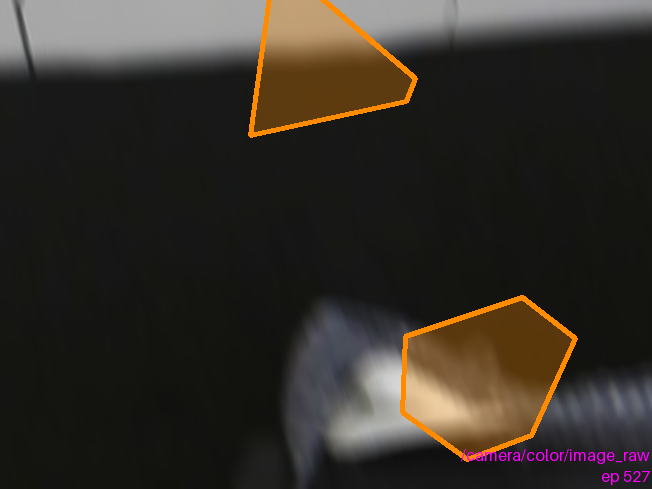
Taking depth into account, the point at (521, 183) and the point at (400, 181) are 3.9 inches apart.
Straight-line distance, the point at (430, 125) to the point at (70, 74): 13.2 inches.
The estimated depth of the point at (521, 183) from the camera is 28.3 inches.
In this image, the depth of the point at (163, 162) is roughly 28.1 inches.
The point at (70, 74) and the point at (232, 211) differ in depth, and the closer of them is the point at (232, 211).
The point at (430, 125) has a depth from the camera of 30.5 inches.
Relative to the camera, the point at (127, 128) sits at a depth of 29.4 inches.
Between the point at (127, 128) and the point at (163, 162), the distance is 2.4 inches.
